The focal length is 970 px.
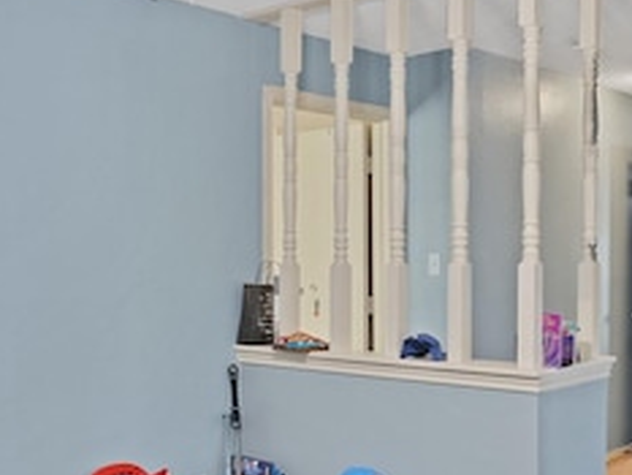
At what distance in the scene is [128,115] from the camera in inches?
148

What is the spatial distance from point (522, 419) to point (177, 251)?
1.55 metres

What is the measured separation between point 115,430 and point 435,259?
192 cm

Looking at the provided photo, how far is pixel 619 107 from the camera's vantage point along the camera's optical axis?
5.87 meters

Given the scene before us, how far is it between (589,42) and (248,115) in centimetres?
148

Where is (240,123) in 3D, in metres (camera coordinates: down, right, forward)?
(-0.48, -0.31, 4.15)

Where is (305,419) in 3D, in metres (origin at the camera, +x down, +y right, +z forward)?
(0.72, -0.04, 3.82)

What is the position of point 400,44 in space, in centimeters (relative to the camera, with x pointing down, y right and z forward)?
(-70, 31, 357)

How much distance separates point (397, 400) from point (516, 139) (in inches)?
86.0

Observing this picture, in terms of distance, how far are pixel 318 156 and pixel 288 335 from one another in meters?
1.68

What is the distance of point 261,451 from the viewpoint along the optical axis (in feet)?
13.1

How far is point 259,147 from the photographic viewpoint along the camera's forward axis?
4.23 m

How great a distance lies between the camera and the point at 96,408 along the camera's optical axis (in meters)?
3.64

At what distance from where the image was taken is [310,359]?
12.5 ft

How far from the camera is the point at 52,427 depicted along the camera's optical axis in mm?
3507

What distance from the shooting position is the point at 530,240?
128 inches

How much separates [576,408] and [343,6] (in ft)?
5.82

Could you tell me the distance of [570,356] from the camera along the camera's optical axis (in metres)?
3.48
